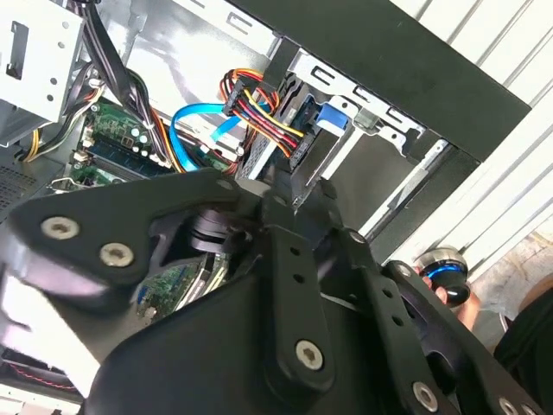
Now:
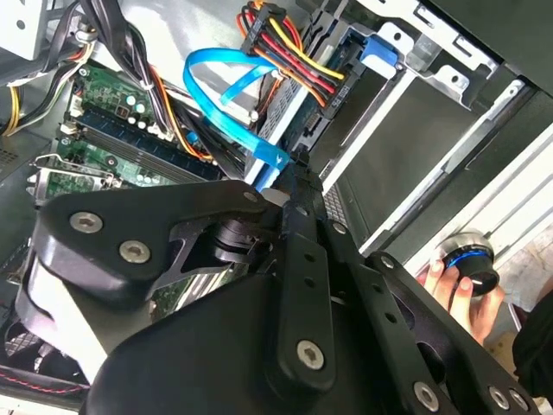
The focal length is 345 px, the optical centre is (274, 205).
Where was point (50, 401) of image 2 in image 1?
[62, 396]
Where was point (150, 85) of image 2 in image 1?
[151, 125]
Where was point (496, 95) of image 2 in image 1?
[426, 151]
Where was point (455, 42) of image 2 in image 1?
[388, 112]
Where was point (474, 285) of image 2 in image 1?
[449, 296]
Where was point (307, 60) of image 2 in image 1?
[274, 122]
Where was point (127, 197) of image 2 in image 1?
on the gripper
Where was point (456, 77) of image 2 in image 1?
[395, 135]
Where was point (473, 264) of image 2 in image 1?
[447, 279]
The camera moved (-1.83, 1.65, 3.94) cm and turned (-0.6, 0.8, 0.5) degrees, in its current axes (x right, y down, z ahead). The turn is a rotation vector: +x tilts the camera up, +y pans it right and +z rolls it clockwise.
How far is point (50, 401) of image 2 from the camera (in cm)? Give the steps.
Match in image 1: (62, 396)
Lens distortion: small
Corrected for the turn = (62, 396) rotated by (0.6, -0.8, -0.5) degrees = (58, 395)
Shift in x = 58 - 50 = 8 px, too small to triangulate
Estimated depth: about 27.9 cm
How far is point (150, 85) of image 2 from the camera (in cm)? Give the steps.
Match in image 1: (151, 125)
Lens distortion: small
Corrected for the turn = (151, 125) rotated by (0.6, -0.8, -0.5) degrees = (145, 122)
Shift in y = 122 - 85 = 37 px
Pixels from centre = 122 - 205 = -83 px
Depth = (focal length * move down - pixels from centre * move ahead) / shift = (345 * 1.65 - (-83) * 3.94) / 37 = (569.25 - (-327.02)) / 37 = 896.27 / 37 = 24.2 cm
